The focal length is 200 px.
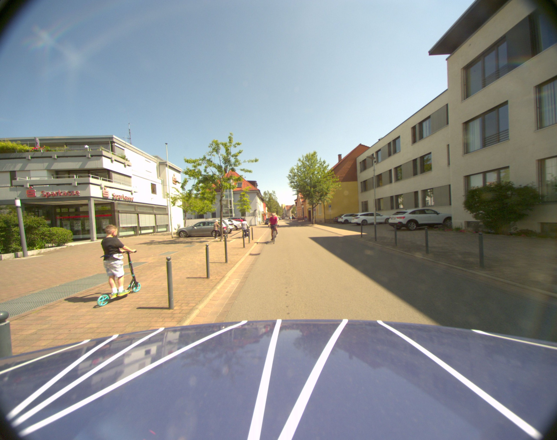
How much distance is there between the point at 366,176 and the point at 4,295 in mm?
33876

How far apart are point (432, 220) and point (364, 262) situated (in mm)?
10801

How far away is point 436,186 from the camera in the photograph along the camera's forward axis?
17244 mm

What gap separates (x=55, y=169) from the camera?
1647 centimetres

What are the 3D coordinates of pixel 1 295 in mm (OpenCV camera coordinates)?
(-6637, 1757, 4666)

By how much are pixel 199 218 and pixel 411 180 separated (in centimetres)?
4154

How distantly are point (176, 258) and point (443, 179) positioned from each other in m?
20.7

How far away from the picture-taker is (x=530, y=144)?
8.85 meters

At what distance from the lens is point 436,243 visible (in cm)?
921

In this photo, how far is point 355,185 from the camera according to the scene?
33646mm

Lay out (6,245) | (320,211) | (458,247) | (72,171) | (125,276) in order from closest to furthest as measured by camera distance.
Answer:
(125,276), (458,247), (6,245), (72,171), (320,211)

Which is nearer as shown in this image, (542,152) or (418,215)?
(542,152)

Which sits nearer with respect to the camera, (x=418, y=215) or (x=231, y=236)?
(x=418, y=215)

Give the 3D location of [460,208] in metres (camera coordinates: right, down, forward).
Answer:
(11.51, -0.90, 12.48)

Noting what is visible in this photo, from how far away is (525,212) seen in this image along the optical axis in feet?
28.0

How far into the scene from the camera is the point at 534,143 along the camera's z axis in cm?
874

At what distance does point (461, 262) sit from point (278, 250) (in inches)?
273

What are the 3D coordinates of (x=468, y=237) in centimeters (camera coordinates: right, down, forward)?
(977, 78, 1013)

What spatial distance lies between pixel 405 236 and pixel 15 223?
21721 millimetres

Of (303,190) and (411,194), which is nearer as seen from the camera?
(411,194)

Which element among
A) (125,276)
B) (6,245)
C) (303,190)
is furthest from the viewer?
(303,190)

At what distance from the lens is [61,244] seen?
12.8m

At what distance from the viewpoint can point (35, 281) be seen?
18.7 ft
